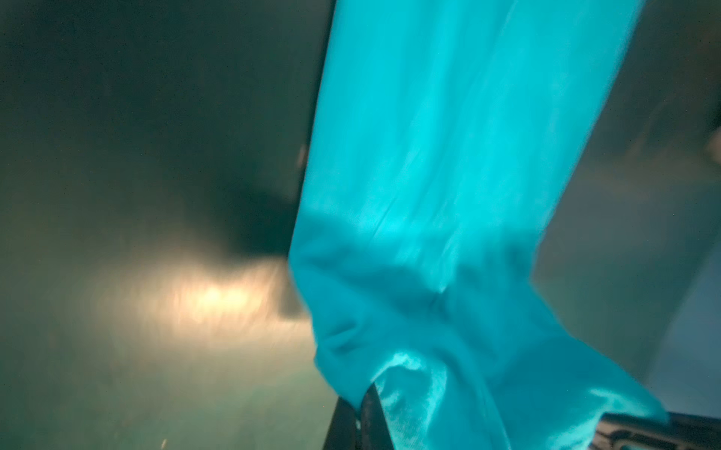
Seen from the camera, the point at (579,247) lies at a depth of 25.4 cm.
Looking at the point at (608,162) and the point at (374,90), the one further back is the point at (608,162).
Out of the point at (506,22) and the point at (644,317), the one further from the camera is the point at (644,317).
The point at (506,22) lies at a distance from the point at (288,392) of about 24.7 cm.
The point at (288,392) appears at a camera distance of 17.0 cm.
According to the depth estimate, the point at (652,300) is 36.8 cm from the camera.
